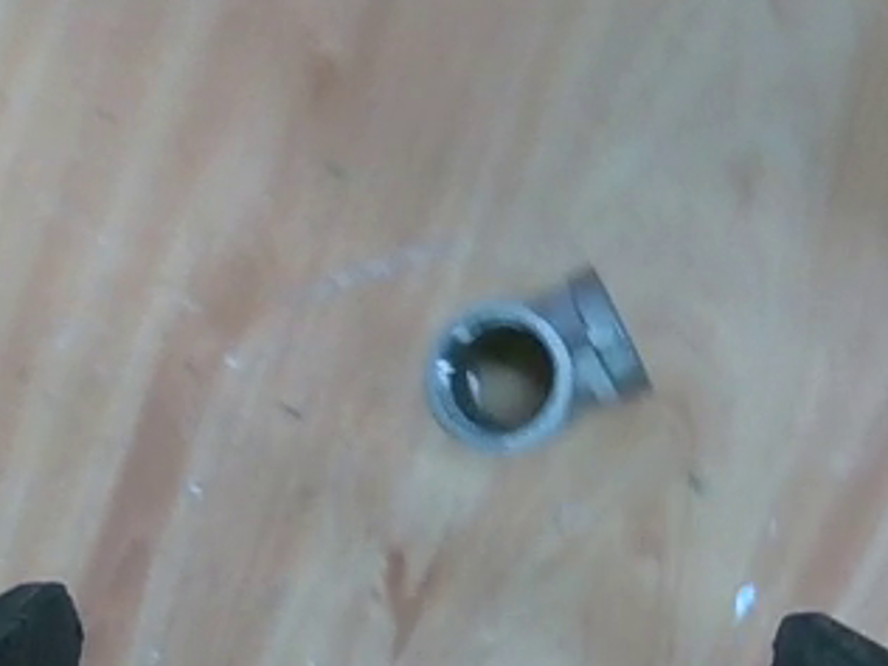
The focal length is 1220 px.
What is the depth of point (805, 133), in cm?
24.0
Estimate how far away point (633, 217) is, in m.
0.25
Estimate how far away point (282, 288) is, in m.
0.26
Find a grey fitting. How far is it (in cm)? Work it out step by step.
Pixel: (532, 361)
Endpoints: (435, 410), (619, 320)
Span in the image = √((619 − 435)² + (410 − 320)²) = 205 px
Actual span ≈ 4.3 cm
Depth = focal length × actual span ÷ span in the image = 1220 × 4.3 ÷ 205 = 25.6 cm
